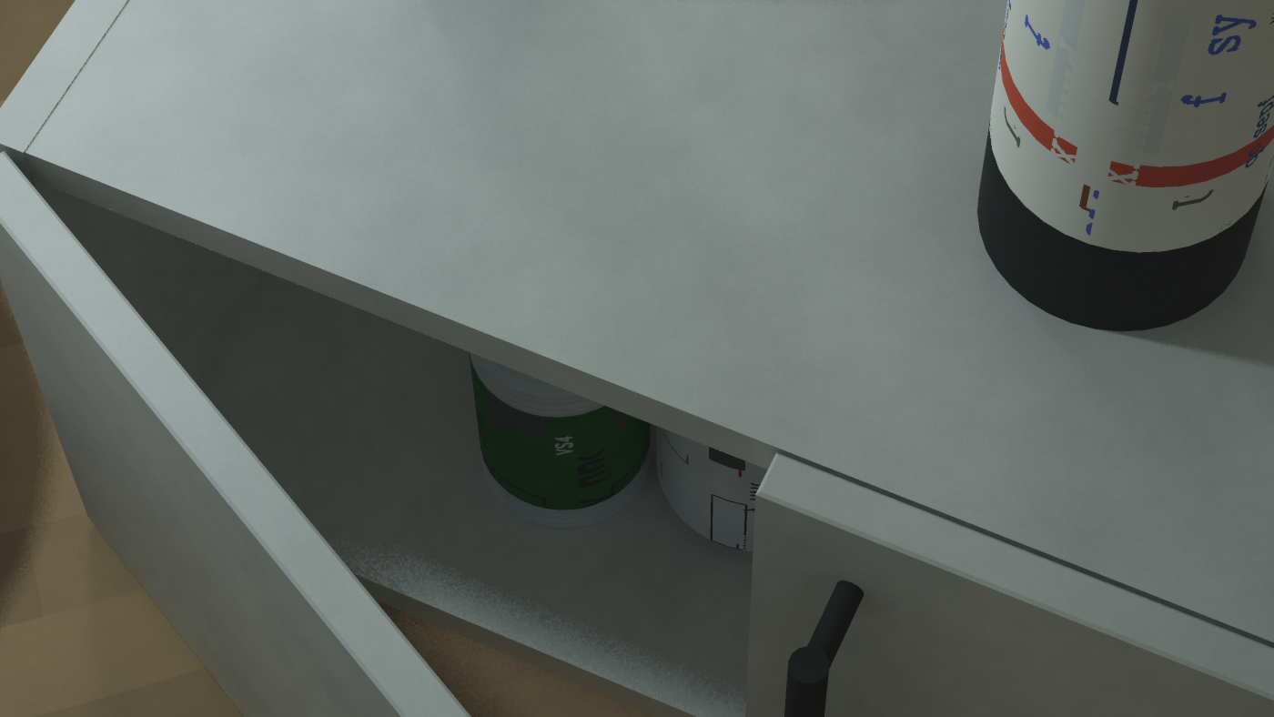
distance from the surface at <1159, 311> to the surface at <154, 674> is roughly 14.8 in
The picture puts the surface at <154, 674> at a depth of 39.1 in.
Out of the surface at <449, 470> and the surface at <231, 536>, the one further from the camera is the surface at <449, 470>.
When the surface at <1159, 311> and the surface at <247, 274> are compared by distance to the camera, the closer is the surface at <1159, 311>.
